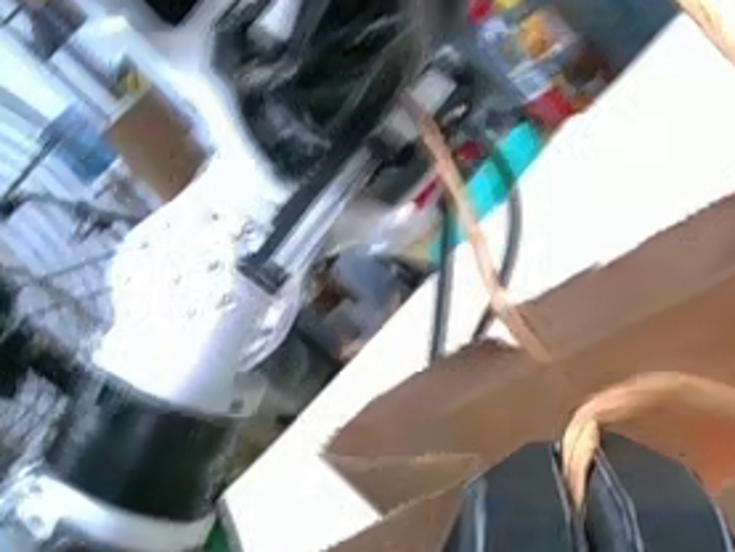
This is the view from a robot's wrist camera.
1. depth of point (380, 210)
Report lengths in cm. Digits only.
32.0
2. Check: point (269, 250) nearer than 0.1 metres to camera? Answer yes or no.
no
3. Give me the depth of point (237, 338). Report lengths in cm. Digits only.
32.8
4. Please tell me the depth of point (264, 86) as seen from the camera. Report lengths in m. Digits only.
0.268
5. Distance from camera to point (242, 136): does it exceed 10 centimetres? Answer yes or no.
yes
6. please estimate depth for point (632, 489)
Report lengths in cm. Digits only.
7.6
